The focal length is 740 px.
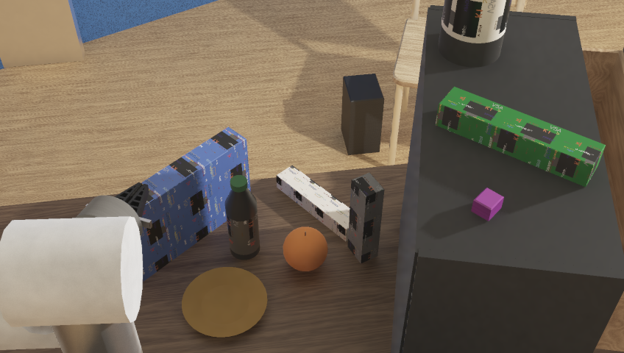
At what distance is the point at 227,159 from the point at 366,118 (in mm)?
1540

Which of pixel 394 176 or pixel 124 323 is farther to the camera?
pixel 394 176

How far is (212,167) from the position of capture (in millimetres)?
1352

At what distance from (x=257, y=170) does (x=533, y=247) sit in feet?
7.129

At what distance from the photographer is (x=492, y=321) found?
0.852 metres

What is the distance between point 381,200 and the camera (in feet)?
4.268

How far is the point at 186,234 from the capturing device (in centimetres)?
139.7

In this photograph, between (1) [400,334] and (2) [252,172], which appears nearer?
(1) [400,334]

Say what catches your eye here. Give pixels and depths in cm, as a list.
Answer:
- box [365,217]: 130.9 cm
- plate [224,301]: 133.4 cm
- bottle [242,220]: 132.7 cm
- block [487,204]: 81.7 cm

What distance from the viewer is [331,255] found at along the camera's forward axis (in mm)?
1415

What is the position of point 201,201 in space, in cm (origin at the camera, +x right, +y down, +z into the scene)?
(-20.6, 4.7, 138.0)

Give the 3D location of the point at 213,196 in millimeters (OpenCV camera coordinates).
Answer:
(-186, 38, 1400)

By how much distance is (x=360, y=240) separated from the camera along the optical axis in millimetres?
1358

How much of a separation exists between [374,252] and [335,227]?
94 millimetres

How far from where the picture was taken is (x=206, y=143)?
137.8 cm

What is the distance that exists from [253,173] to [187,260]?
59.66 inches

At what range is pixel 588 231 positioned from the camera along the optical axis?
2.678ft

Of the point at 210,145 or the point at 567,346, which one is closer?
the point at 567,346
